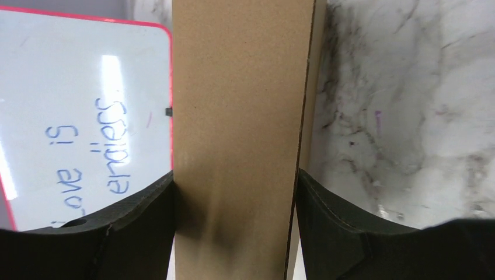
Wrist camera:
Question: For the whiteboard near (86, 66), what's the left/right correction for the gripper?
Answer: Left 10 inches

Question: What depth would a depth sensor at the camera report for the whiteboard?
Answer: 15 inches

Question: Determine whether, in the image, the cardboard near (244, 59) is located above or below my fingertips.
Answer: Above

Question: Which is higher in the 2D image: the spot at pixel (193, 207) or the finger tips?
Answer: The finger tips

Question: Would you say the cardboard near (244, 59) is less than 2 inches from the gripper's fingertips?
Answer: No

